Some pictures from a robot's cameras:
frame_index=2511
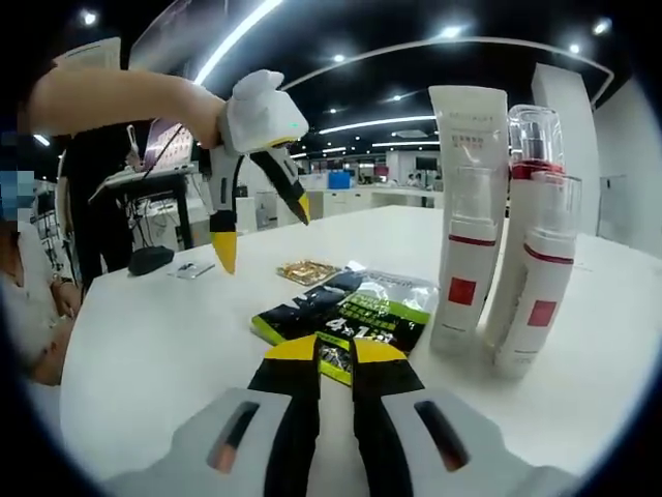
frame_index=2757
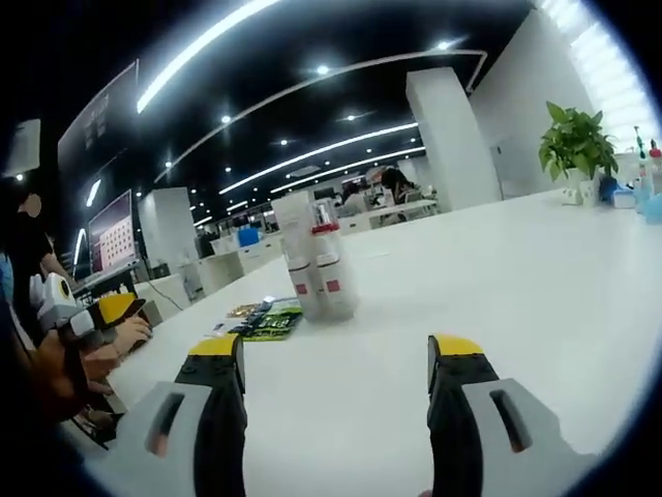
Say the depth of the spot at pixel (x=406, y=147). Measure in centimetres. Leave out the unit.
450.9

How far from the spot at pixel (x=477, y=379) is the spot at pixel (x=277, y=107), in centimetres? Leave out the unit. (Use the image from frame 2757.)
378.1

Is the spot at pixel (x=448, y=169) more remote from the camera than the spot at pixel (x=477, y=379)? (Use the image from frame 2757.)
Yes

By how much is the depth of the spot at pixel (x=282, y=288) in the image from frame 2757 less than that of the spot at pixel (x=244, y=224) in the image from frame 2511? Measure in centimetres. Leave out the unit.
142.4

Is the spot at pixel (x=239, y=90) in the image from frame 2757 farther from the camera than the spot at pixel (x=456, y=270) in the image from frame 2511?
Yes

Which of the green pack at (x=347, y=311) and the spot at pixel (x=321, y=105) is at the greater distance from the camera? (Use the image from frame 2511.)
spot at pixel (x=321, y=105)

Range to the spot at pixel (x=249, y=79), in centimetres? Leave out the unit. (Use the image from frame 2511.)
14.0

